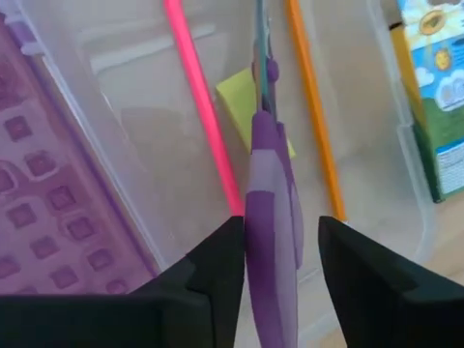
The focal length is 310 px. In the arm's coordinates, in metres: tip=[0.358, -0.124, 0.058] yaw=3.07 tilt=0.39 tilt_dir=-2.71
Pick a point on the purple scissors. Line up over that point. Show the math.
Purple scissors: pixel (270, 184)
Going straight down, the gripper lands at: (283, 231)
Gap right in the image ≈ -0.003 m
Gap up in the image ≈ 0.016 m
Image right, in the arm's axes = (cos(yaw), sin(yaw)) = (cos(3.07), sin(3.07)) = (-0.997, 0.072)
Image up, in the arm's axes = (-sin(yaw), cos(yaw)) = (-0.072, -0.997)
Move = gap right * image right + gap up * image up = -0.003 * (-0.997, 0.072) + 0.016 * (-0.072, -0.997) = (0.002, -0.016) m
Target = tip + move = (0.358, -0.124) + (0.002, -0.016) = (0.360, -0.140) m
Distance to move = sqrt(0.002^2 + (-0.016)^2) = 0.016 m
Lined up before moving (within 0.02 m)? 0.016 < 0.02, so yes
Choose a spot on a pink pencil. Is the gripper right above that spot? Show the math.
Pink pencil: pixel (201, 101)
Going straight down, the gripper lands at: (283, 231)
Gap right in the image ≈ -0.017 m
Gap up in the image ≈ 0.047 m
Image right, in the arm's axes = (cos(yaw), sin(yaw)) = (cos(3.07), sin(3.07)) = (-0.997, 0.072)
Image up, in the arm's axes = (-sin(yaw), cos(yaw)) = (-0.072, -0.997)
Move = gap right * image right + gap up * image up = -0.017 * (-0.997, 0.072) + 0.047 * (-0.072, -0.997) = (0.014, -0.048) m
Target = tip + move = (0.358, -0.124) + (0.014, -0.048) = (0.372, -0.172) m
Distance to move = sqrt(0.014^2 + (-0.048)^2) = 0.050 m
Lined up (within 0.02 m)? 0.050 >= 0.02, so no
